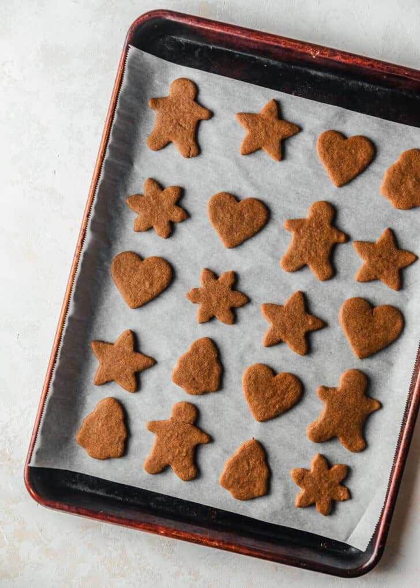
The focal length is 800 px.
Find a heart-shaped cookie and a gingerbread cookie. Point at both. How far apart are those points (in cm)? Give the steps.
Heart-shaped cookie: at (369, 326), depth ~ 69.3 cm
Gingerbread cookie: at (344, 411), depth ~ 69.2 cm
Difference in the image plane ~ 7.7 cm
Depth difference = 69.3 - 69.2 = 0.1 cm
Total distance = sqrt(difference in the image plane**2 + depth difference**2) = sqrt(7.7**2 + 0.1**2) = 7.7 cm
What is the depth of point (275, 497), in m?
0.697
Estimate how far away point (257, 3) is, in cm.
71.2
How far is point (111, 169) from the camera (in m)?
0.699
